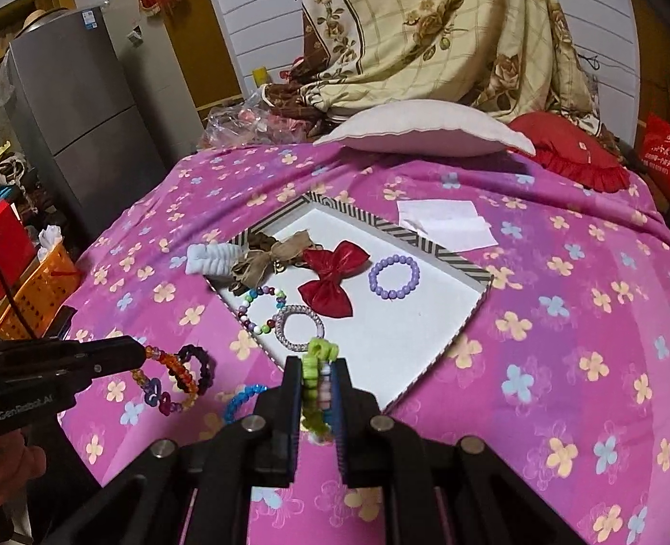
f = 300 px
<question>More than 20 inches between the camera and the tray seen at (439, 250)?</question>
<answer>No.</answer>
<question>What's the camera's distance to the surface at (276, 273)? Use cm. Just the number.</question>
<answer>40.6</answer>
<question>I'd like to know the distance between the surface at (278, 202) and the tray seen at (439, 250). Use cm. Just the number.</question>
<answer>31.9</answer>
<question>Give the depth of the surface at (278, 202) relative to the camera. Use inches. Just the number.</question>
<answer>21.1</answer>
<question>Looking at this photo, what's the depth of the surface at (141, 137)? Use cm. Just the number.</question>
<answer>120.2</answer>
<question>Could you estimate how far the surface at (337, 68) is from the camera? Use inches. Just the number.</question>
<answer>34.6</answer>
